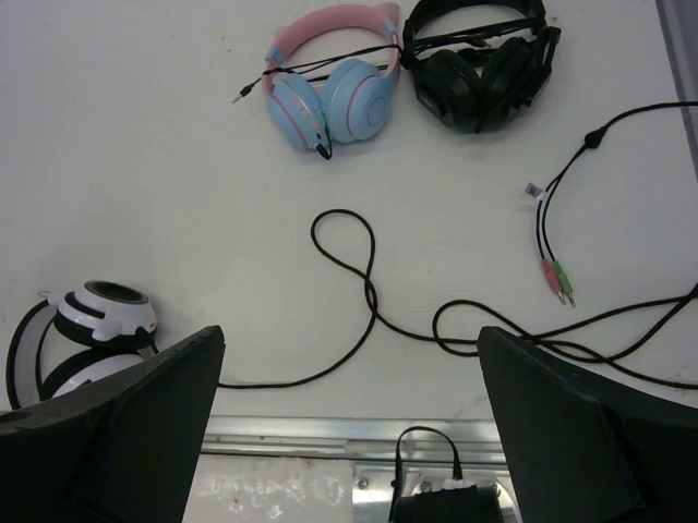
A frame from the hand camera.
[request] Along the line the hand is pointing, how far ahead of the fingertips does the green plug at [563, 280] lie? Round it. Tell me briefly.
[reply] Approximately 18cm.
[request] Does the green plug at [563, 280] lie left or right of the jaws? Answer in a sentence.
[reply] I'm going with right.
